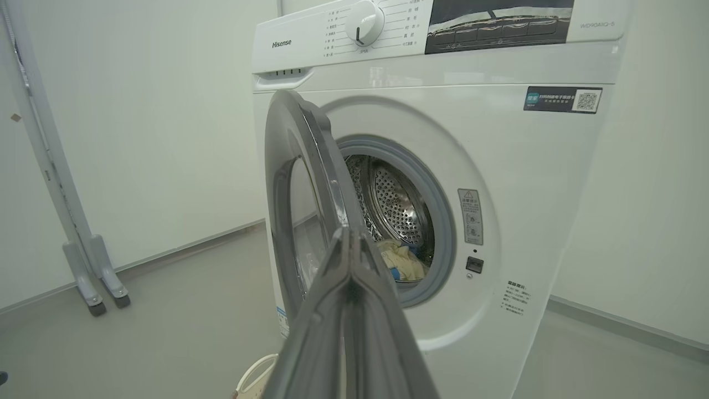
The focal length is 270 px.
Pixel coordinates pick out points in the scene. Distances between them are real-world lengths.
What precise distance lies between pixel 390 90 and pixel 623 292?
88.4 centimetres

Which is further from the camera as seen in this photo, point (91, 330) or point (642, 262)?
point (91, 330)

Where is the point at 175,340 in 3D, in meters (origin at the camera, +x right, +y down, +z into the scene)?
(-0.545, 0.431, 0.830)

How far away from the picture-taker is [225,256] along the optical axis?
131.7 cm

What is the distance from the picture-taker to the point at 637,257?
701 mm

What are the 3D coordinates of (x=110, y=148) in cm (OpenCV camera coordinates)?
(-83.0, -17.7, 91.7)

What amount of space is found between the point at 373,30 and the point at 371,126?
5.54 inches

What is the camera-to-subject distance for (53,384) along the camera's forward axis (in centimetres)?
66.8

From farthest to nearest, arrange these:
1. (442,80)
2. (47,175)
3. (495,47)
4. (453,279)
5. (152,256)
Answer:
(152,256), (47,175), (453,279), (442,80), (495,47)

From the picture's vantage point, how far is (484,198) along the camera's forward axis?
0.349 m

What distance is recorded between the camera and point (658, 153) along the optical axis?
0.633 meters

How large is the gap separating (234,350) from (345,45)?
85.1cm

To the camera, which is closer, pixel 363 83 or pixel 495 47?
pixel 495 47

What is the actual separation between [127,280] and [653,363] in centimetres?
184.2

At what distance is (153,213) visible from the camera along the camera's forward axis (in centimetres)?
106.9

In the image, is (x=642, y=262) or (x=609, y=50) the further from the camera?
(x=642, y=262)

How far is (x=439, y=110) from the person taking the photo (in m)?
0.364

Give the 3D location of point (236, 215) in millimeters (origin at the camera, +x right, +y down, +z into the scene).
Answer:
(-561, 74, 1323)

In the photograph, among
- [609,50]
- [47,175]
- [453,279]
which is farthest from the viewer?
[47,175]

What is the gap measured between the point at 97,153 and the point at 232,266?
650mm

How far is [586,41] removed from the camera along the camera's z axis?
0.258 meters

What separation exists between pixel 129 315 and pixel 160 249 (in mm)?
274

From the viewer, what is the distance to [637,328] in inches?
29.40
